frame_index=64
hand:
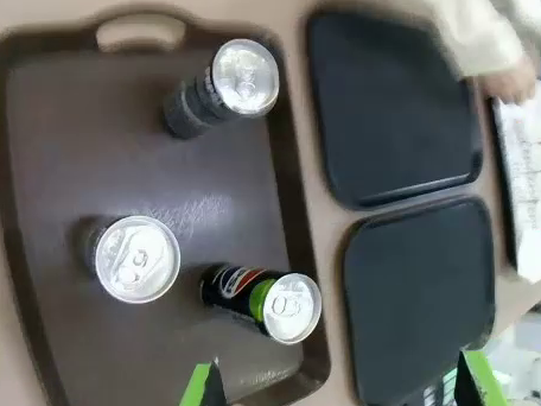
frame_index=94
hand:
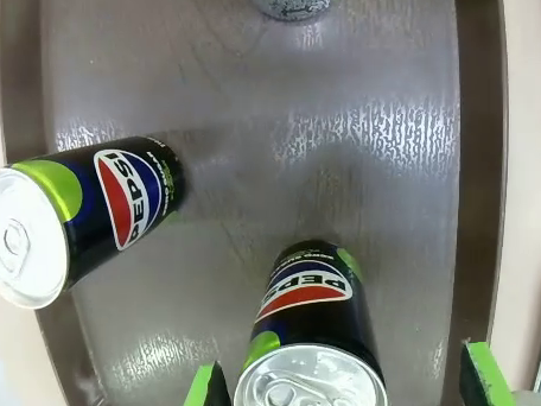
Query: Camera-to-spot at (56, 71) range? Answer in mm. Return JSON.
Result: {"value_mm": 240}
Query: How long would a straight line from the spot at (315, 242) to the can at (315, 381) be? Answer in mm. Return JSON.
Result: {"value_mm": 117}
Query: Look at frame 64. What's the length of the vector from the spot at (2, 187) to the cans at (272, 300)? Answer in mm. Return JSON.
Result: {"value_mm": 228}
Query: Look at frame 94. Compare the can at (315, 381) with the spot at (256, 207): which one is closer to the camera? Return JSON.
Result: {"value": "can at (315, 381)"}
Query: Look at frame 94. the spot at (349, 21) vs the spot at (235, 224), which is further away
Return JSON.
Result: {"value": "spot at (235, 224)"}
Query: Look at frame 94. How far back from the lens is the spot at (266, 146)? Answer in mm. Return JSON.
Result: {"value_mm": 233}
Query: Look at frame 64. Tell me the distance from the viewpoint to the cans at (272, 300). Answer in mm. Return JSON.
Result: {"value_mm": 290}
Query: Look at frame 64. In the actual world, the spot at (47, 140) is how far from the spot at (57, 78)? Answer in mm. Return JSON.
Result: {"value_mm": 53}
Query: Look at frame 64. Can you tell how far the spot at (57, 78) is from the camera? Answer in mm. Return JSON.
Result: {"value_mm": 325}
